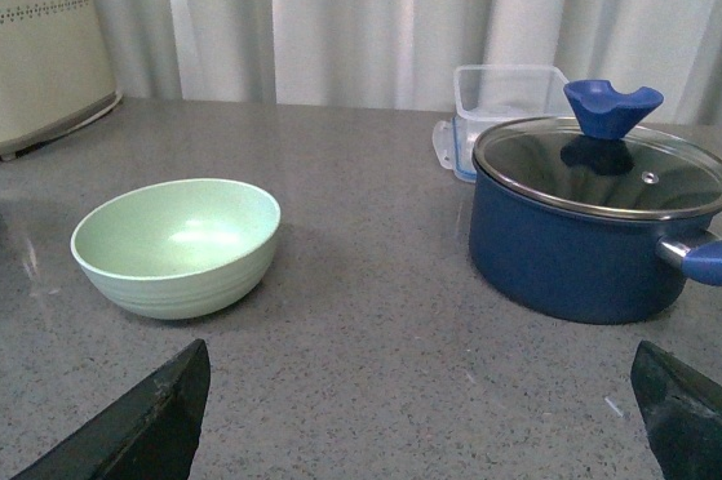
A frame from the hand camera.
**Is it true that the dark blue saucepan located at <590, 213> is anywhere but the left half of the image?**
Yes.

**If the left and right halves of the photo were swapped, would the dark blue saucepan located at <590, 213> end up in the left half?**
Yes.

